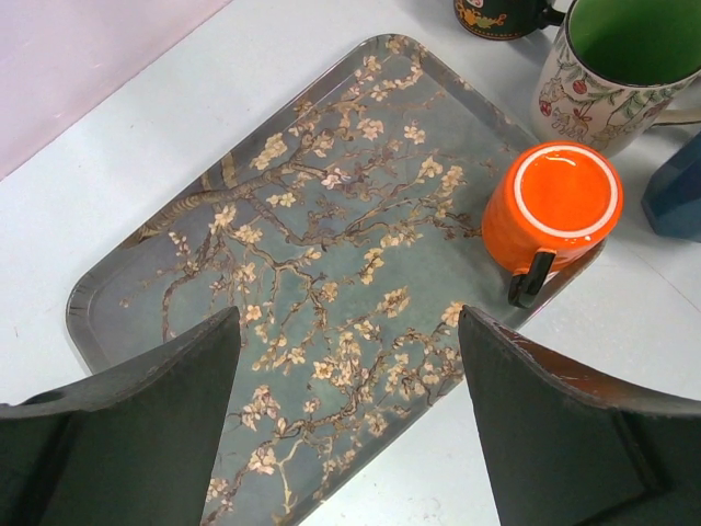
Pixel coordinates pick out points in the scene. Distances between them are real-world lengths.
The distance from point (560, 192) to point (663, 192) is 94 mm.
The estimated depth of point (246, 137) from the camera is 429 mm.
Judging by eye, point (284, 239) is 410 mm from the camera.
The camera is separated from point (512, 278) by 370 mm.
